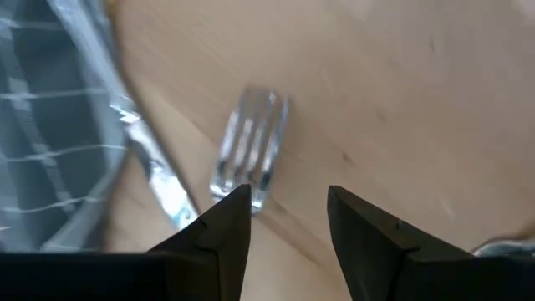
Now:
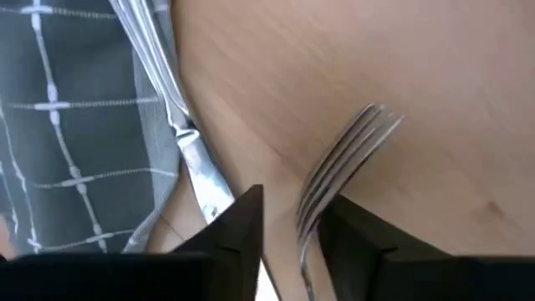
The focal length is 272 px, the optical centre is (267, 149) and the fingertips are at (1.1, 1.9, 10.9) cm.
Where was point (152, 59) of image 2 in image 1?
[97, 61]
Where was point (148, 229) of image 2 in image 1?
[107, 193]
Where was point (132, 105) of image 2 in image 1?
[81, 95]
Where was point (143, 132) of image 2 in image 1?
[92, 116]
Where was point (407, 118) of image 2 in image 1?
[288, 98]
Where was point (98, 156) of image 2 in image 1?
[59, 135]
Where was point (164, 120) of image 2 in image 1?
[109, 106]
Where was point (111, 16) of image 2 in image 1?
[58, 25]
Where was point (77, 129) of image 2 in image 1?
[40, 114]
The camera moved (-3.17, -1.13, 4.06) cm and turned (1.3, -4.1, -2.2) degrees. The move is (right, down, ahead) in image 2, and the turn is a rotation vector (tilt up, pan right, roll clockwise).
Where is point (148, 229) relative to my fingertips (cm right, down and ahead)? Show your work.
Same point in image 1: (107, 193)
Lens distortion: small
Corrected for the turn = (107, 193) rotated by (-1.3, 4.1, 2.2) degrees = (130, 192)
Disparity in y = 192 - 229 = -37 px
Pixels from centre = 192 - 149 = 43 px
Depth = (focal length * move down - pixels from centre * move ahead) / disparity = (272 * (-1.13) - 43 * 4.06) / (-37) = (-307.36 - 174.58) / (-37) = -481.94 / (-37) = 13.0 cm
Right of the camera = (x - centre x) * depth / focal length = (148 - 267) * 13.0 / 272 = -5.7 cm
Down from the camera = (y - centre y) * depth / focal length = (229 - 149) * 13.0 / 272 = 3.8 cm
Offset = (right, down, depth) - fingertips = (-5.7, 3.8, 13.0) - (1.1, 1.9, 10.9) = (-6.8, 1.9, 2.1) cm
If I closed now, would that point be between the fingertips? no
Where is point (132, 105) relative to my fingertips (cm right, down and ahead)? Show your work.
Same point in image 1: (81, 95)
Lens distortion: small, but the point shifts too little to triangulate reliably
Estimated depth ~ 11.3 cm
Right of the camera = (x - centre x) * depth / focal length = (132 - 267) * 11.3 / 272 = -5.6 cm
Down from the camera = (y - centre y) * depth / focal length = (105 - 149) * 11.3 / 272 = -1.8 cm
Offset = (right, down, depth) - fingertips = (-5.6, -1.8, 11.3) - (1.1, 1.9, 10.9) = (-6.7, -3.7, 0.4) cm
If I closed now, would that point be between the fingertips? no
